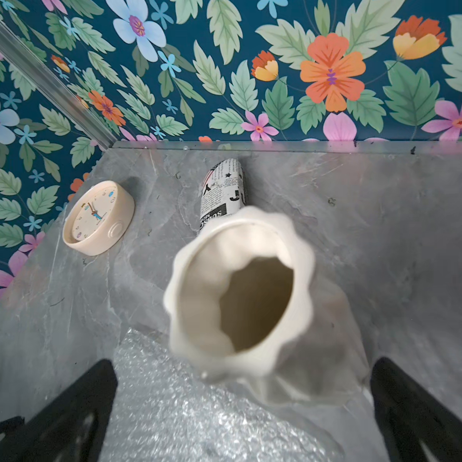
> Give me the fingertip distance to the bubble wrap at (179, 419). Reply in plain English.
It measures 20.2 centimetres.
